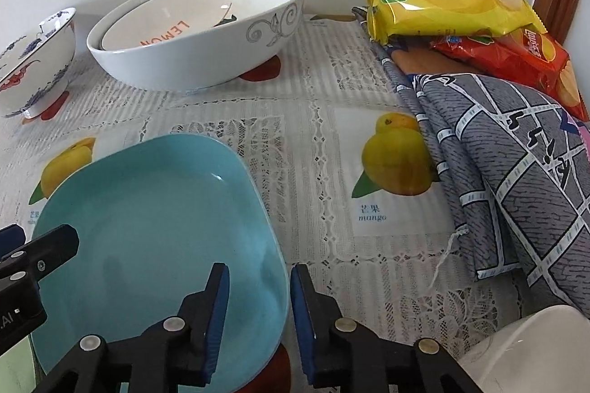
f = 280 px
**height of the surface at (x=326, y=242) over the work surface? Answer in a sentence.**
Its height is 0.0 centimetres.

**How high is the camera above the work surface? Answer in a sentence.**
It's 13.9 centimetres up.

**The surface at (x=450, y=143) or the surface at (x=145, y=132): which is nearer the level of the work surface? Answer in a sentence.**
It's the surface at (x=145, y=132).

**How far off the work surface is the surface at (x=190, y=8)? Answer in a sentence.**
It's 3.3 centimetres up.

